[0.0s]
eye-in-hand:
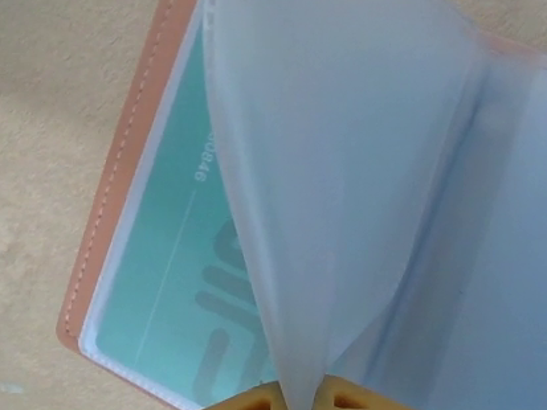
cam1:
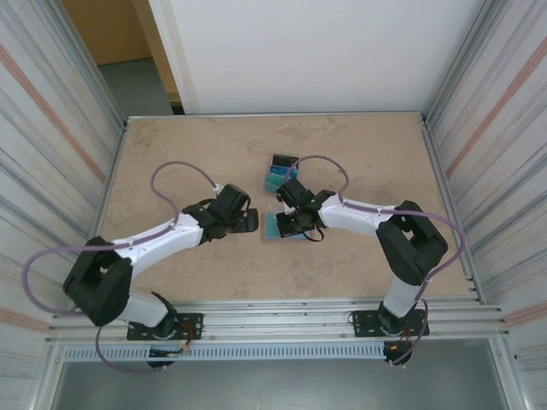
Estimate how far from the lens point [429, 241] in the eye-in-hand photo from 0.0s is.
The depth is 11.2 centimeters.
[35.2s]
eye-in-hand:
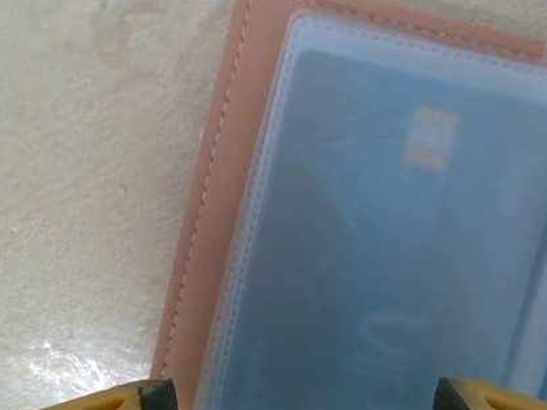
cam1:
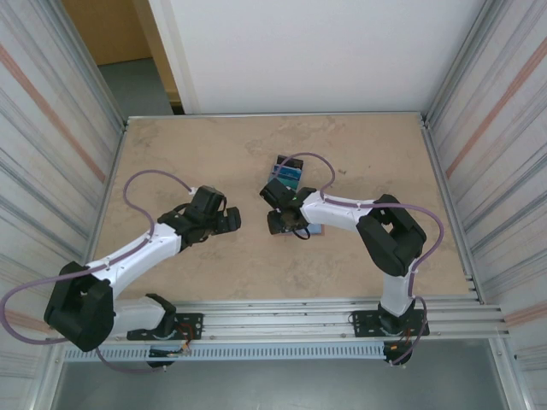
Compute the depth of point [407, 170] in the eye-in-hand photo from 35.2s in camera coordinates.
It's about 9.1 centimeters away.
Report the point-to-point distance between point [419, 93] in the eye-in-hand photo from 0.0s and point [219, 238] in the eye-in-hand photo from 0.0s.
My estimate is 5.2 centimeters.
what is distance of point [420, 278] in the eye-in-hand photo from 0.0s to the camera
Approximately 11.4 centimeters.
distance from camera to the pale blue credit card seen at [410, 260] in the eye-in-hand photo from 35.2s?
Estimated at 9.3 centimeters.
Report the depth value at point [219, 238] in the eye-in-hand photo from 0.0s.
It's roughly 11.5 centimeters from the lens.
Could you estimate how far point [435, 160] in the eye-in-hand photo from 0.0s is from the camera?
Maybe 11.0 centimeters.
